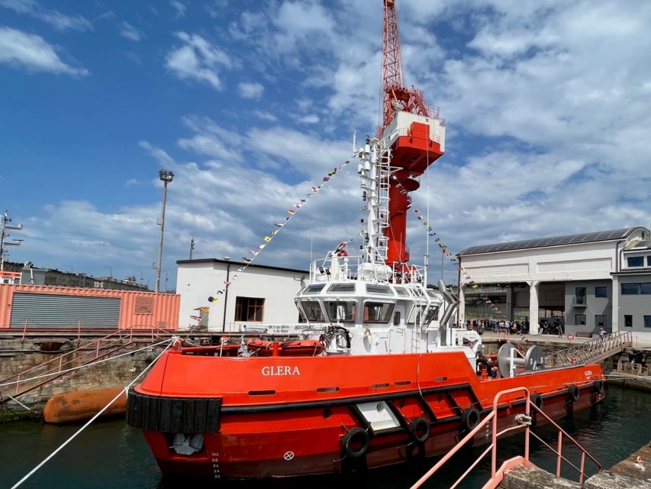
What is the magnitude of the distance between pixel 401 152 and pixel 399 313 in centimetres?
568

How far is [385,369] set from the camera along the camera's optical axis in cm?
828

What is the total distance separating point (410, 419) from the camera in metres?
8.63

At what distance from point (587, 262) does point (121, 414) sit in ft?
84.3

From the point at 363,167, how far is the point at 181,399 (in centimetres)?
652

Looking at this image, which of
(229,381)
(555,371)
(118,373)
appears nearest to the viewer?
(229,381)

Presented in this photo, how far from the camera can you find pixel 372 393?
320 inches

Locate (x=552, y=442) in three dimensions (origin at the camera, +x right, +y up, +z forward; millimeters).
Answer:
(5522, -4812, 10995)

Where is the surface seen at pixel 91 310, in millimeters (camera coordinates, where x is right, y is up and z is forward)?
(-8353, -2390, 18639)

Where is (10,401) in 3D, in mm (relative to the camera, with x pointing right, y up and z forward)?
(-7667, -3870, 12967)

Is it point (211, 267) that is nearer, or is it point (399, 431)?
point (399, 431)

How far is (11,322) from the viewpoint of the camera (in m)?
17.2

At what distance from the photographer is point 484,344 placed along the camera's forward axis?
23483mm

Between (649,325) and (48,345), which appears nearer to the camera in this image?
(48,345)

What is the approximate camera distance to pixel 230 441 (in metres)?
7.36

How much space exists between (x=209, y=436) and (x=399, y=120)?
9.93 m

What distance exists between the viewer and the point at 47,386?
13.5 m

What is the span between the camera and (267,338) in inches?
652

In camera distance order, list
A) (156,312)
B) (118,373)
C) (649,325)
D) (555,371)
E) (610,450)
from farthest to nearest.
1. (649,325)
2. (156,312)
3. (118,373)
4. (555,371)
5. (610,450)

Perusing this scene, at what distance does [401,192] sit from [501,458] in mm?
7244

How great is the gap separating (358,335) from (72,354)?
375 inches

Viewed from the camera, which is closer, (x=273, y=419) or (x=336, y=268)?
(x=273, y=419)

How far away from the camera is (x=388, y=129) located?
588 inches
